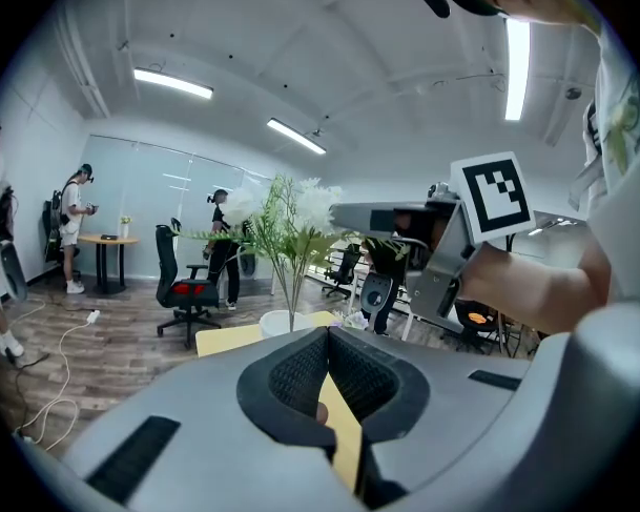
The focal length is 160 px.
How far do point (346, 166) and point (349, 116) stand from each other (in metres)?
1.497

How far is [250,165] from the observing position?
11.076ft

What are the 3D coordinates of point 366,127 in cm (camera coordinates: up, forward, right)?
(307.7, 306.5, 108.7)

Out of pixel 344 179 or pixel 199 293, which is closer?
pixel 199 293

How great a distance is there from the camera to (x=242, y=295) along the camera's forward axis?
2746 mm

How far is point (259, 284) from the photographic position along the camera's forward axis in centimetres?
355.7

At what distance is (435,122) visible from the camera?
233.0 centimetres

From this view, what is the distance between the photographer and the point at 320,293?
3.706m

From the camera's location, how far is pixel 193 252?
287.4 cm

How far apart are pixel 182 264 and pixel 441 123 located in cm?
636.2

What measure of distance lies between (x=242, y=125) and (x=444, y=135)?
464.7cm

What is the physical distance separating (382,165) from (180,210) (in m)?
4.647

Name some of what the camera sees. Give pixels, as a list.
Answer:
- white flowers (317, 205)

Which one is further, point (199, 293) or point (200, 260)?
point (200, 260)

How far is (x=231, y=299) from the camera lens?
224.9cm

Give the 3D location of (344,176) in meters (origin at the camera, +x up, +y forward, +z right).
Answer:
(2.314, 4.245, 0.689)

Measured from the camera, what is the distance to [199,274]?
2.940m

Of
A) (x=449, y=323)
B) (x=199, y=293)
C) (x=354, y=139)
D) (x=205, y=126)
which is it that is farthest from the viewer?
(x=354, y=139)
